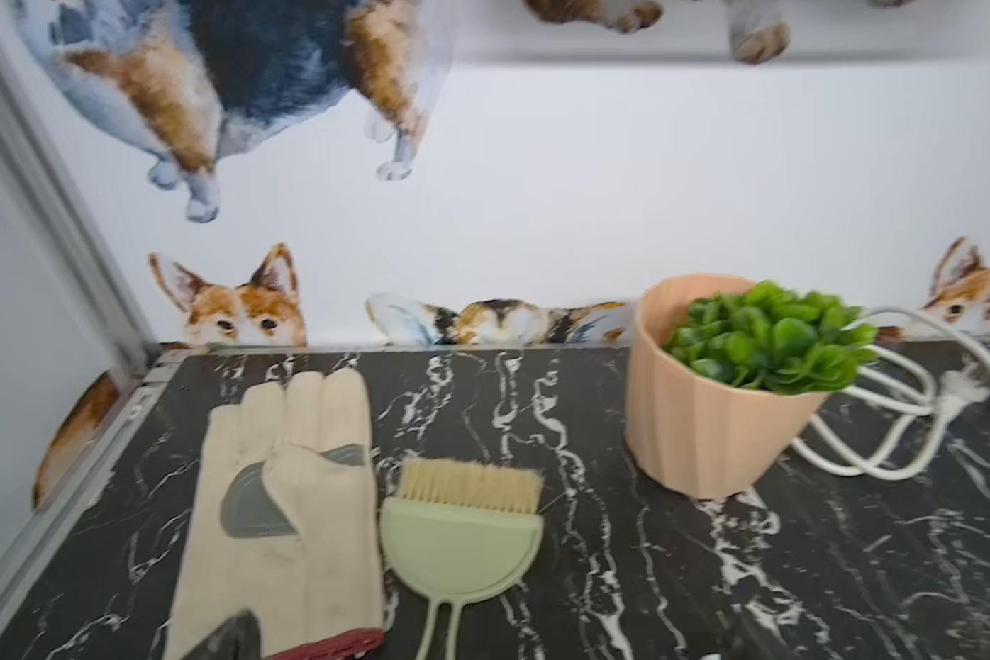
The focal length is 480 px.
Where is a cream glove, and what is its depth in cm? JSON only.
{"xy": [282, 518], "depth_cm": 34.7}
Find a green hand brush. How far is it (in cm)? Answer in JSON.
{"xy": [462, 546], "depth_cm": 33.7}
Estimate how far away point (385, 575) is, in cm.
33.0
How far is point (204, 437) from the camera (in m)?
0.42
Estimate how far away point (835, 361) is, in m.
0.28
